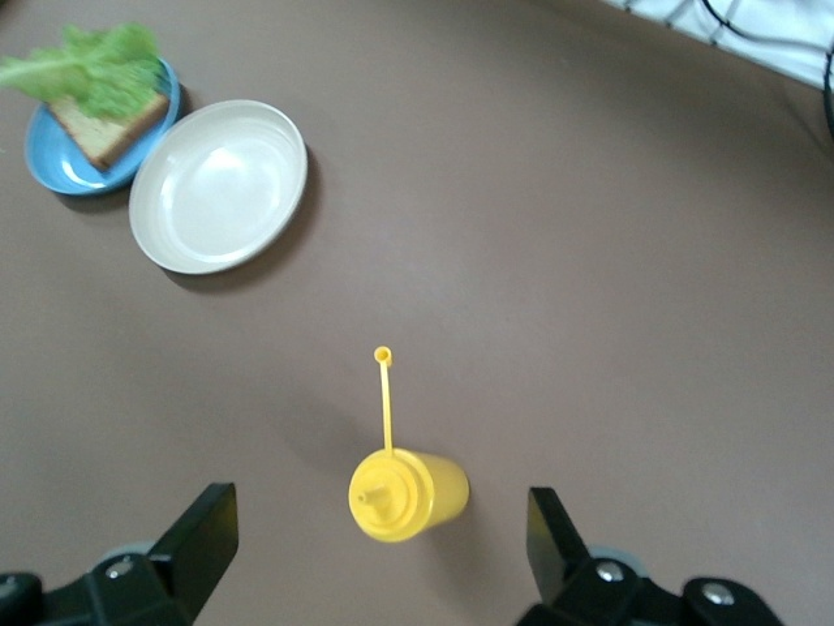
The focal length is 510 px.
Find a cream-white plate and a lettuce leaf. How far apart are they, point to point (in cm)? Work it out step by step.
Cream-white plate: at (218, 188), depth: about 53.0 cm
Lettuce leaf: at (108, 71), depth: about 56.5 cm
Difference in the image plane: about 20.0 cm
Depth difference = 56.5 - 53.0 = 3.5 cm
Total distance = sqrt(difference in the image plane^2 + depth difference^2) = sqrt(20.0^2 + 3.5^2) = 20.3 cm
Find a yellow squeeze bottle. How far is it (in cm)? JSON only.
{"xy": [404, 492], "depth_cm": 25.3}
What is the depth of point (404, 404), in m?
0.420
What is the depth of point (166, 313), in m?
0.502
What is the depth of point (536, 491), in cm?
14.2
